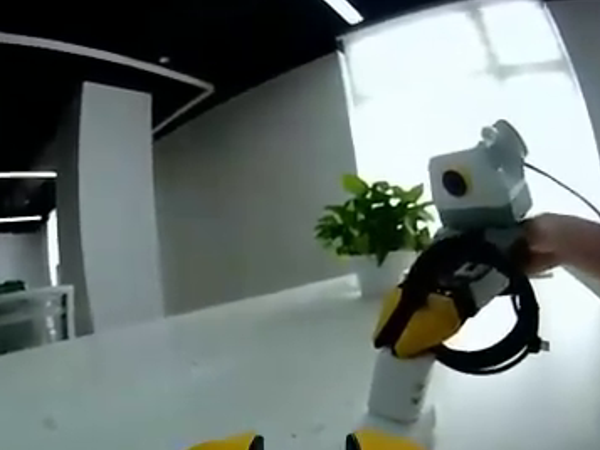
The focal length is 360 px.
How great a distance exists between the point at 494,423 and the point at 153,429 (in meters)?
0.30

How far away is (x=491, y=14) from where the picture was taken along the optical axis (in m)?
1.94

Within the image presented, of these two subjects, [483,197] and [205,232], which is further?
[205,232]

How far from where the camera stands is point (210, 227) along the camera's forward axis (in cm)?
329.2

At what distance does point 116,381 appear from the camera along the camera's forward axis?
0.42 meters

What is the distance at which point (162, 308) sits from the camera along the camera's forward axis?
10.107ft

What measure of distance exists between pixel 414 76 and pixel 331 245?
180.4 cm

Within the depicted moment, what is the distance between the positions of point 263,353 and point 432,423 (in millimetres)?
337

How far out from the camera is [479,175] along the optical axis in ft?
0.80

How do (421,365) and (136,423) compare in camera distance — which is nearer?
(421,365)

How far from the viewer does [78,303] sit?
259.0 cm

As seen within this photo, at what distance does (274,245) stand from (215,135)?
125.4 cm

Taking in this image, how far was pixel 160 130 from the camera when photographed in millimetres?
3628

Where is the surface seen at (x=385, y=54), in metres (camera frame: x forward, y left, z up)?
(2.432, -0.640, 1.309)

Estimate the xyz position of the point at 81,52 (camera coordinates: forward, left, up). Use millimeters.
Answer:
(2128, 1644, 1389)

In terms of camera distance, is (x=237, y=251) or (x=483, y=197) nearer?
(x=483, y=197)

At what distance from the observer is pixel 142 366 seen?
49.4 cm

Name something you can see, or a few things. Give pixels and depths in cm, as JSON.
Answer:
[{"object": "white block-shaped charger", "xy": [399, 390], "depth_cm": 21.9}, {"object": "wide white counter", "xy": [78, 437], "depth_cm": 24.7}, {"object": "green potted plant", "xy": [377, 222], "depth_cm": 95.9}]
